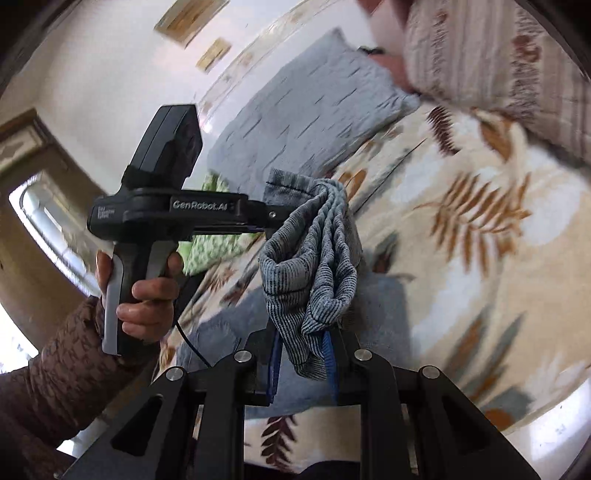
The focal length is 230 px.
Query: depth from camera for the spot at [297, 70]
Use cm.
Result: 49.2
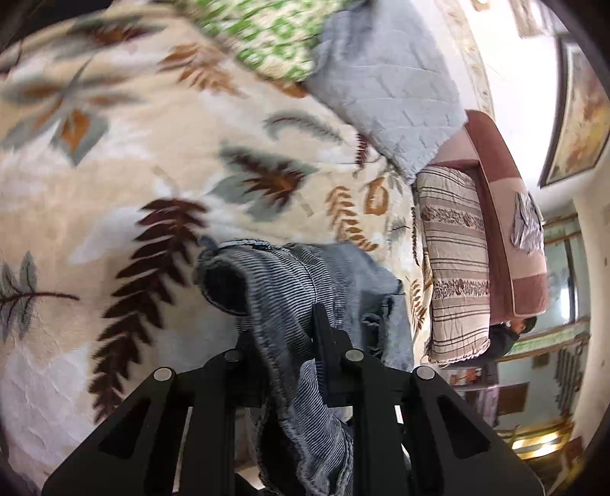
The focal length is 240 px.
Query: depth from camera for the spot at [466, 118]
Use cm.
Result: 55.8
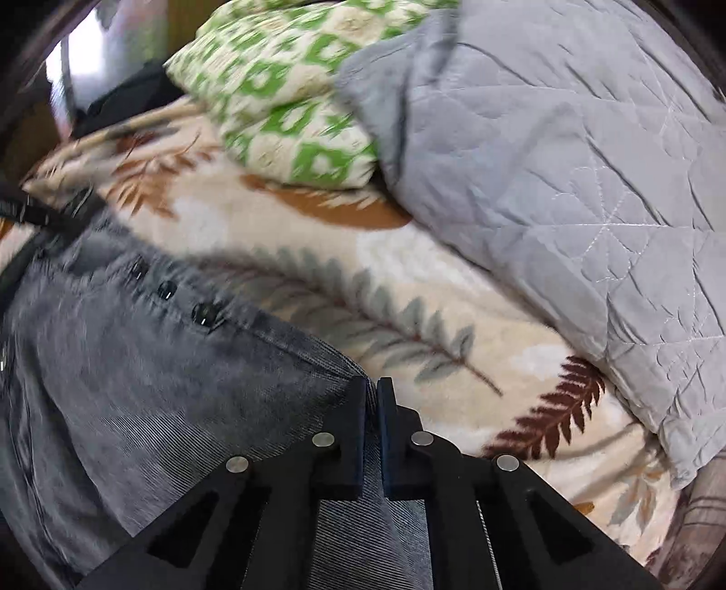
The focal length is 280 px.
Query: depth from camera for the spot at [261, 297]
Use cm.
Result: 16.2
